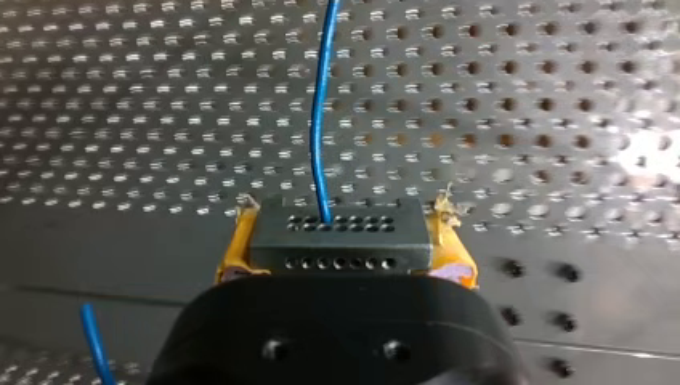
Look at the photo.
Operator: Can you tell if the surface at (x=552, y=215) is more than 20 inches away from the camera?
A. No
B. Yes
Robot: A
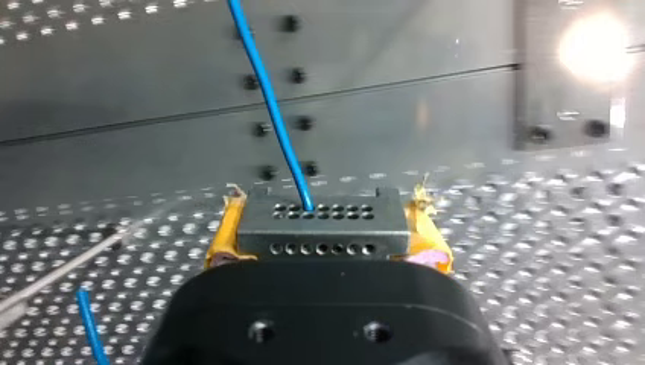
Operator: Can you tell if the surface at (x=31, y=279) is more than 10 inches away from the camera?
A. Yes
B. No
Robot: A
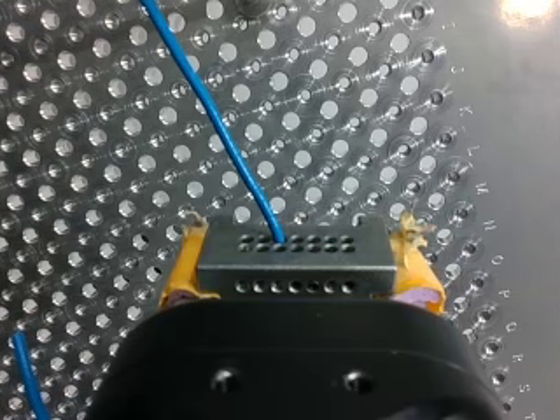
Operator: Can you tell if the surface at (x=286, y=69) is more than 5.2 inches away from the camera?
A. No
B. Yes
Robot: B
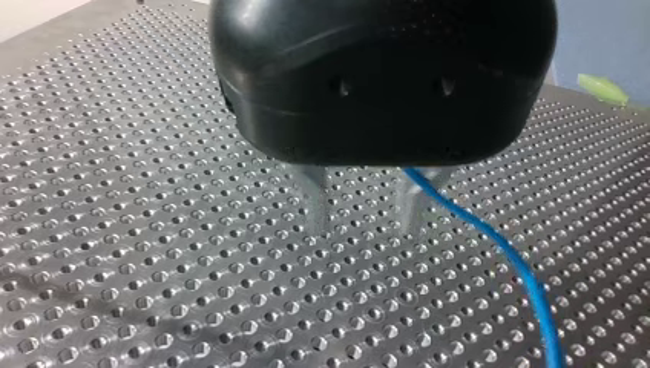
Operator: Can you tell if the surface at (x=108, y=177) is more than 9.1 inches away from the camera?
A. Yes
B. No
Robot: A
